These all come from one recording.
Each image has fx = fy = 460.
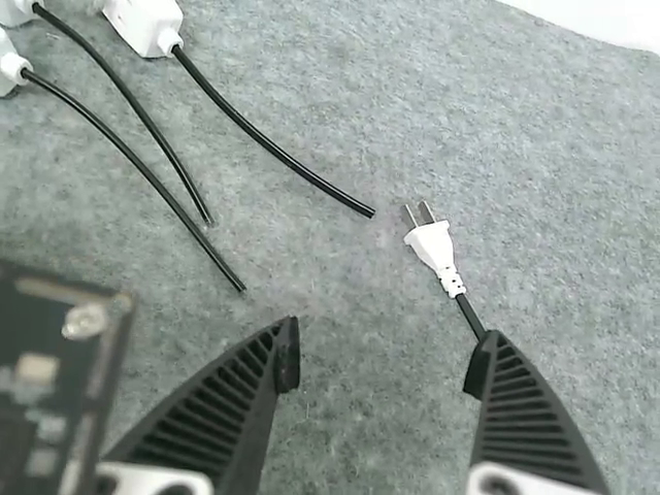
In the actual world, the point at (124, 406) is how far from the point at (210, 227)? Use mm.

Around 80 mm, point to point.

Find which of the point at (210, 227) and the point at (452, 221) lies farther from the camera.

The point at (452, 221) is more distant.

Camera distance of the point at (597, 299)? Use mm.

About 275 mm from the camera.

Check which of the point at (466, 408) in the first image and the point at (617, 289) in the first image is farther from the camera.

That's the point at (617, 289) in the first image.

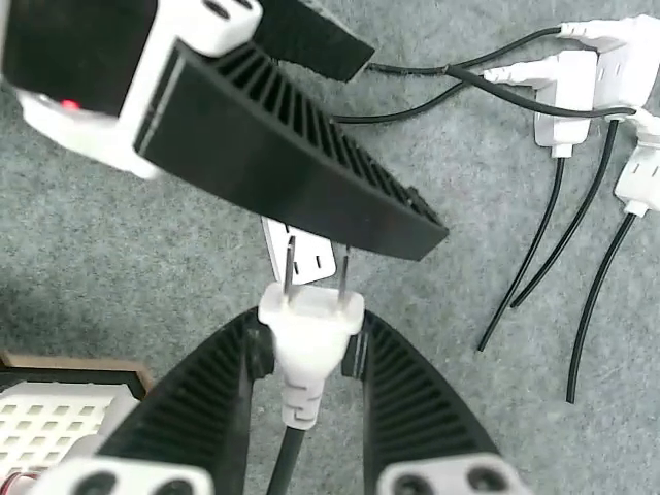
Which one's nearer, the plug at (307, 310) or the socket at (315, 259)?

The nearer one is the plug.

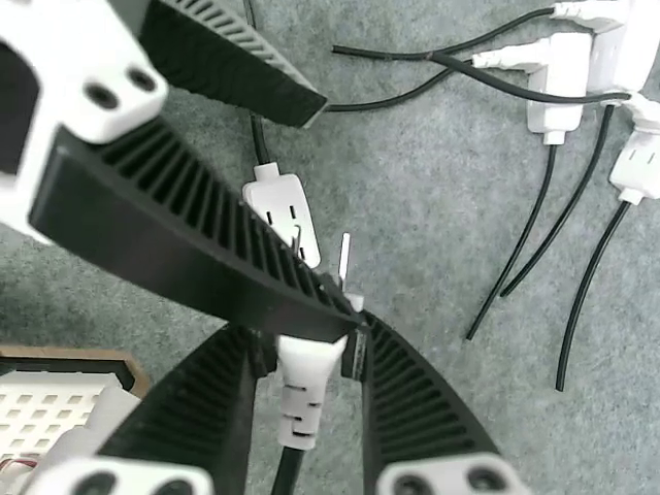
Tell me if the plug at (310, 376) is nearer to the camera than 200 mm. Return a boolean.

true

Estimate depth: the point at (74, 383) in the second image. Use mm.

The depth is 231 mm.

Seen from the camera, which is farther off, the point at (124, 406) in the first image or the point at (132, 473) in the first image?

The point at (124, 406) in the first image, by depth.

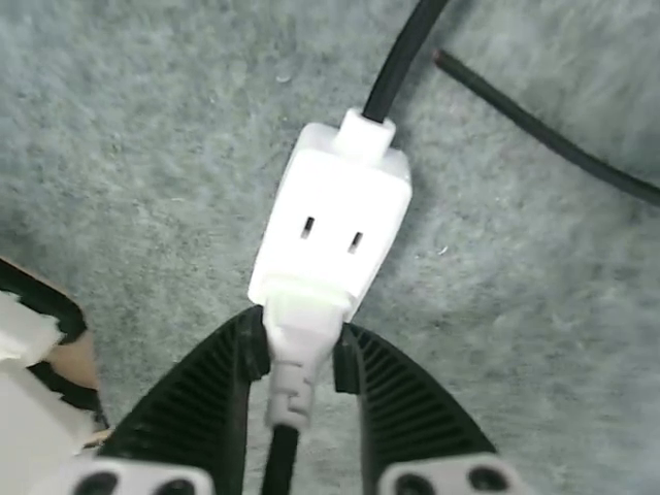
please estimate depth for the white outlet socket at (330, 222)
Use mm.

106 mm.

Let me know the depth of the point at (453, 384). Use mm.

I'd say 138 mm.

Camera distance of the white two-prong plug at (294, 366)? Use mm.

The depth is 112 mm.

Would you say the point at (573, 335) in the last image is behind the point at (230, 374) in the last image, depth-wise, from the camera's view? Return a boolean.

true

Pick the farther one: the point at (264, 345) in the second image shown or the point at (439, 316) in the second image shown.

I'd go with the point at (439, 316) in the second image shown.

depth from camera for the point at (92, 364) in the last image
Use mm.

174 mm.

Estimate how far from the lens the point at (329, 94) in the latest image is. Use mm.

The point at (329, 94) in the latest image sits about 101 mm away.

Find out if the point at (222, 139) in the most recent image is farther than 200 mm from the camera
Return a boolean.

false

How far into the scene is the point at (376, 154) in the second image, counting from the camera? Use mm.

It's 259 mm away.

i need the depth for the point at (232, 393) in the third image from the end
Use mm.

I'd say 97 mm.

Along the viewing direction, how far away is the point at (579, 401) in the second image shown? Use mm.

Approximately 323 mm.

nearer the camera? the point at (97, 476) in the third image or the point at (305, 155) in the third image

Pretty sure it's the point at (97, 476) in the third image.

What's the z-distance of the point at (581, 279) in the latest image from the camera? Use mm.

The camera is 111 mm from the point at (581, 279) in the latest image.

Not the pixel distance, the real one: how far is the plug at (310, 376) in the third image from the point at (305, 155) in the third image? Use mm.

They're about 155 mm apart.

